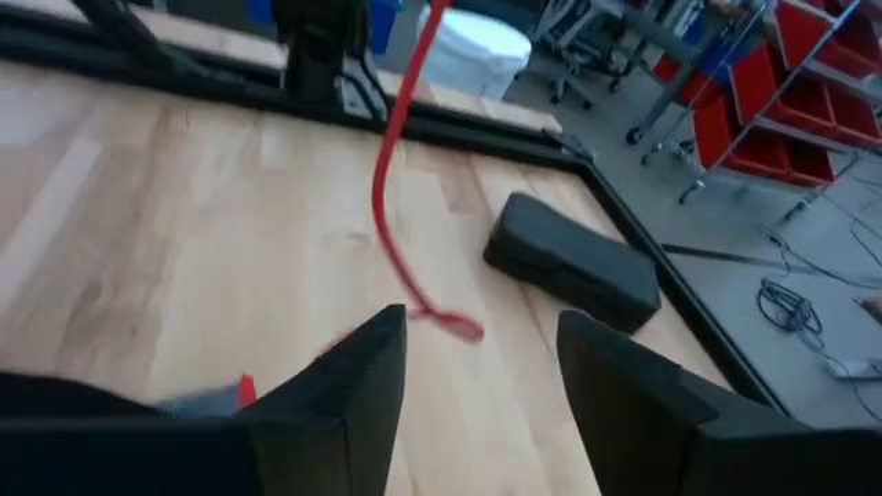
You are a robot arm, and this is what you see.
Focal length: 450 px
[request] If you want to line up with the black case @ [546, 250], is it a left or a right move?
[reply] right
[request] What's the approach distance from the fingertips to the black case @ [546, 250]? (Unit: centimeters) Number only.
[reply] 26.1
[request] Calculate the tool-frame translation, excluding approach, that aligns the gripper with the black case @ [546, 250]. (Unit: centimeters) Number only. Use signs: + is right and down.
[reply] [7.7, 7.8]
